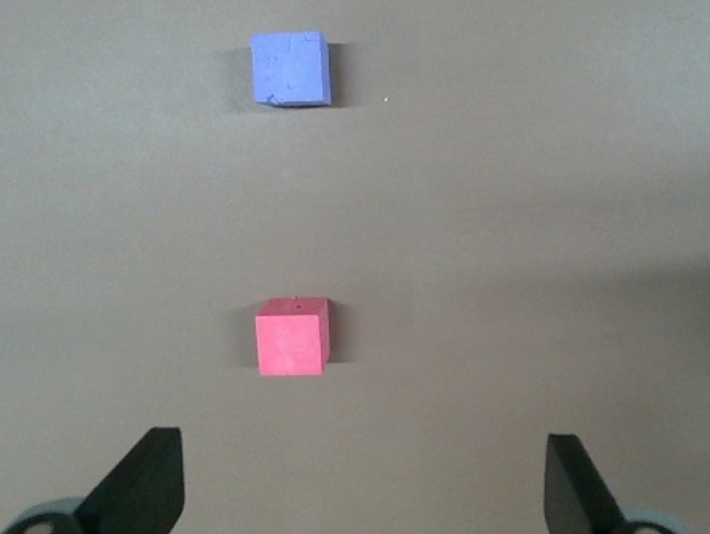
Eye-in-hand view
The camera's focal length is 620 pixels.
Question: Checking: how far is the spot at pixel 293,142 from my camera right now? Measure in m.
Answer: 0.605 m.

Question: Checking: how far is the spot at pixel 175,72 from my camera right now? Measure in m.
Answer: 0.600 m.

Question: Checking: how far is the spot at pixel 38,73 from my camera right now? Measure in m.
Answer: 0.611 m.

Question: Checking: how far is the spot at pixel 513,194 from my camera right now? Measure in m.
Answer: 0.597 m.

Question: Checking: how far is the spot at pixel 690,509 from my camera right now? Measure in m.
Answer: 0.653 m.

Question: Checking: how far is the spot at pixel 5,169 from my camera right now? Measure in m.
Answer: 0.634 m.

